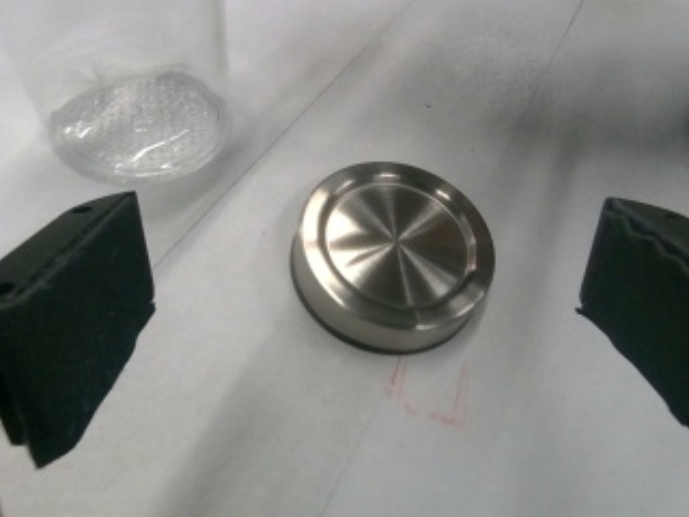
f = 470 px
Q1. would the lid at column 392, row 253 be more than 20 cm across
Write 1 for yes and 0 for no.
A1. 0

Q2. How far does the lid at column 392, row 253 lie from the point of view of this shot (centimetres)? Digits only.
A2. 16.0

